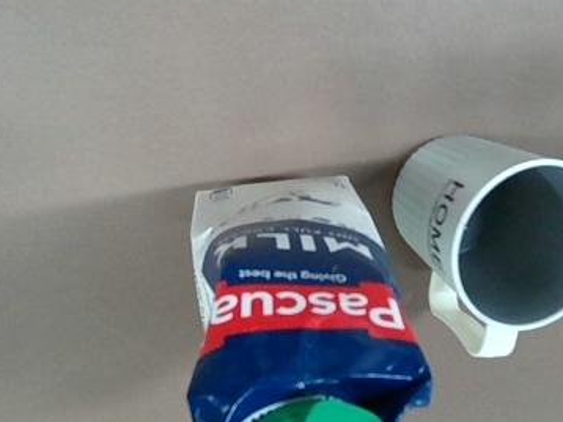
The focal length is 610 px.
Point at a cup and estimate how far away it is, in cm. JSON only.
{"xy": [507, 222], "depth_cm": 35.0}
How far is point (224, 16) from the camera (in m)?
0.306
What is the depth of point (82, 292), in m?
0.325
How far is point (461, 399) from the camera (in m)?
0.407
